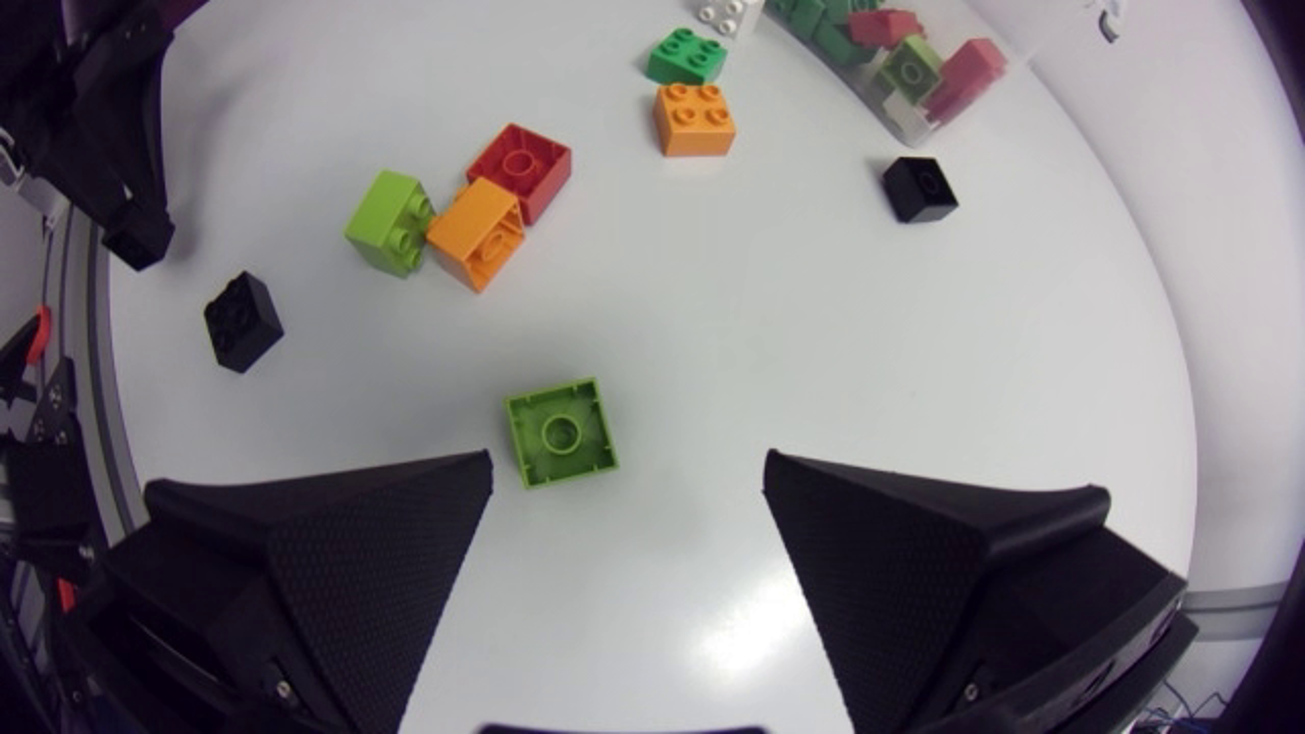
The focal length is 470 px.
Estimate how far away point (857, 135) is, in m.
0.23
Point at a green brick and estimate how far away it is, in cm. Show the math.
Location: (555, 416)
Edges: (549, 390), (571, 477)
Size in pixels = sqrt((571 - 549)^2 + (477 - 390)^2) = 90 px
Actual size: about 3.1 cm
Depth = focal length * actual size / size in pixels = 470 * 3.1 / 90 = 16.2 cm
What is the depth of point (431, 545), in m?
0.07
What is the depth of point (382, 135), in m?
0.20
